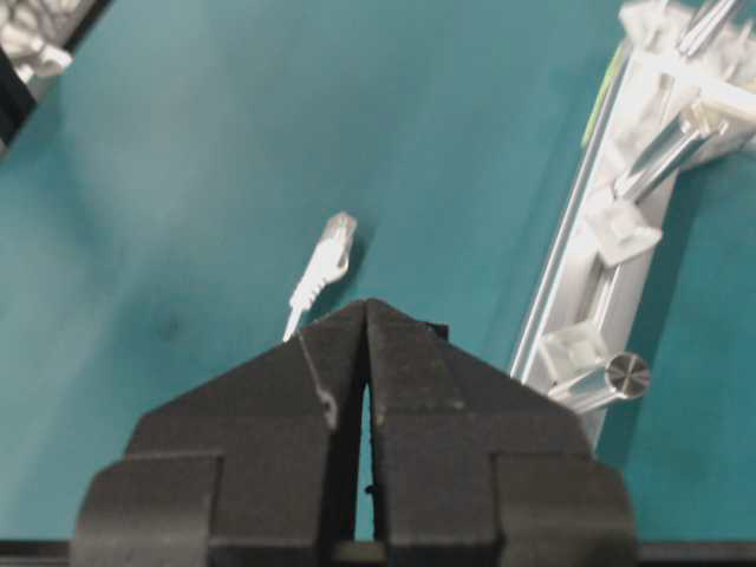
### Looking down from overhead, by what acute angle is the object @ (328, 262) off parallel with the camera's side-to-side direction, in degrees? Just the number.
67

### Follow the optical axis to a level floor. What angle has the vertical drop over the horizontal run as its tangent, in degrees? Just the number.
69

